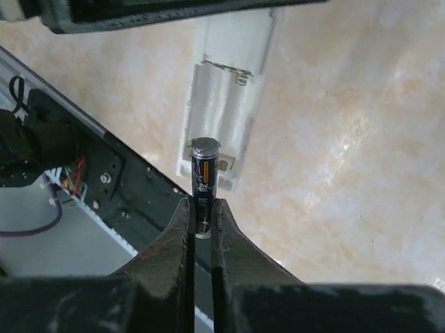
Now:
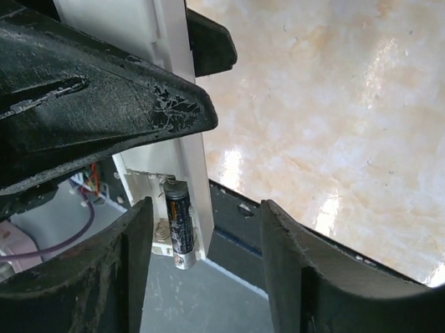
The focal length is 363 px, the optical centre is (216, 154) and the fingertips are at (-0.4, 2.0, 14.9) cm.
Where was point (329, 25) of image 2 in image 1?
[358, 89]
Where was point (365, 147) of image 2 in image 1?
[361, 202]
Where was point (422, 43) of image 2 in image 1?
[434, 124]
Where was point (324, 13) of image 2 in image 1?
[357, 79]
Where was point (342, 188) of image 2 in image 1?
[330, 236]
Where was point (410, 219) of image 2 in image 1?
[386, 278]
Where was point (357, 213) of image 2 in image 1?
[338, 263]
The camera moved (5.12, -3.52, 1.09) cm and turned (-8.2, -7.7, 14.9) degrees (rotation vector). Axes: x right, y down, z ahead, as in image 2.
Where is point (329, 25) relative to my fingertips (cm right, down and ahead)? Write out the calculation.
Match in image 1: (358, 89)
Lens distortion: small
Without the rotation = (358, 89) rotated by (8.2, 7.7, -14.9) degrees = (394, -18)
Parallax in x = 394 − 329 = 65 px
Pixels from centre = 394 − 216 = 178 px
Depth = (focal length × move right − pixels from centre × move ahead) ÷ parallax = (363 × 5.12 − 178 × 1.09) ÷ 65 = (1858.56 − 194.02) ÷ 65 = 1664.54 ÷ 65 = 25.6 cm
Right of the camera = (x − centre x) × depth ÷ focal length = (329 − 216) × 25.6 ÷ 363 = 8.0 cm
Down from the camera = (y − centre y) × depth ÷ focal length = (25 − 154) × 25.6 ÷ 363 = -9.1 cm
Offset = (right, down, depth) − fingertips = (8.0, -9.1, 25.6) − (-0.4, 2.0, 14.9) = (8.4, -11.1, 10.7) cm
Between the fingers? no
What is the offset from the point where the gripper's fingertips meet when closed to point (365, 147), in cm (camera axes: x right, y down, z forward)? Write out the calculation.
Match in image 1: (361, 202)
Lens distortion: small
Without the rotation = (361, 202) rotated by (8.2, 7.7, -14.9) degrees = (422, 104)
Parallax in x = 422 − 365 = 57 px
Pixels from centre = 422 − 216 = 206 px
Depth = (focal length × move right − pixels from centre × move ahead) ÷ parallax = (363 × 5.12 − 206 × 1.09) ÷ 57 = (1858.56 − 224.54) ÷ 57 = 1634.02 ÷ 57 = 28.7 cm
Right of the camera = (x − centre x) × depth ÷ focal length = (365 − 216) × 28.7 ÷ 363 = 11.8 cm
Down from the camera = (y − centre y) × depth ÷ focal length = (147 − 154) × 28.7 ÷ 363 = -0.6 cm
Offset = (right, down, depth) − fingertips = (11.8, -0.6, 28.7) − (-0.4, 2.0, 14.9) = (12.2, -2.6, 13.8) cm
Between the fingers? no
